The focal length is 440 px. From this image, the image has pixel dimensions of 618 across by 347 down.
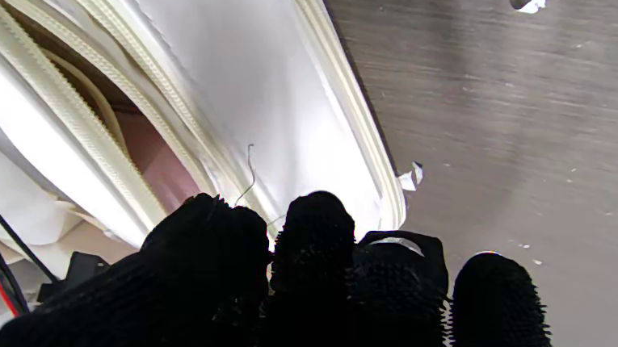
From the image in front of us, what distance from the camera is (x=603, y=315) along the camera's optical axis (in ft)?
0.80

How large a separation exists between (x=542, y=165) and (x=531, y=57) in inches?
2.02

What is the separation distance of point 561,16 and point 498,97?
1.46 inches

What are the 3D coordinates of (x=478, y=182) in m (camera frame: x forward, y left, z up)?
(0.215, -0.077, -0.005)

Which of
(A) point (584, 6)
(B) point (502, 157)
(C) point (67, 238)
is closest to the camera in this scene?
(A) point (584, 6)

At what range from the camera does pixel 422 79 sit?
18.5 centimetres

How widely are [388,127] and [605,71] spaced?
0.09m

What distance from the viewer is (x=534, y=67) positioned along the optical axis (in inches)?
6.23

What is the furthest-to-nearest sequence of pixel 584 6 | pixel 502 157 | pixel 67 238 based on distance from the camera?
pixel 67 238 → pixel 502 157 → pixel 584 6

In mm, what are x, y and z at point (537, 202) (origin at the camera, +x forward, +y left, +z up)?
(205, -99, -13)

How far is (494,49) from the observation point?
160mm

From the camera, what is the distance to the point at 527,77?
0.16m

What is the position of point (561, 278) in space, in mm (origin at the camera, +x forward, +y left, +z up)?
(237, -127, -54)

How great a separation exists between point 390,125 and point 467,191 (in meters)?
0.05

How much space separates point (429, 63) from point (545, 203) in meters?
0.08

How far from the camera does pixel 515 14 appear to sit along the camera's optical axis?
14.8 centimetres

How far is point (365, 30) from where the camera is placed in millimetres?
181

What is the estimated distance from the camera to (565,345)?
11.41 inches

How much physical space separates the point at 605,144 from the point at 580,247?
67 mm

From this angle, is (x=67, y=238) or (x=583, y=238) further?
(x=67, y=238)

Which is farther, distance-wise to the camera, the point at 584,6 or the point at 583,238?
the point at 583,238

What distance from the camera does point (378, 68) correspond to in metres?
0.19
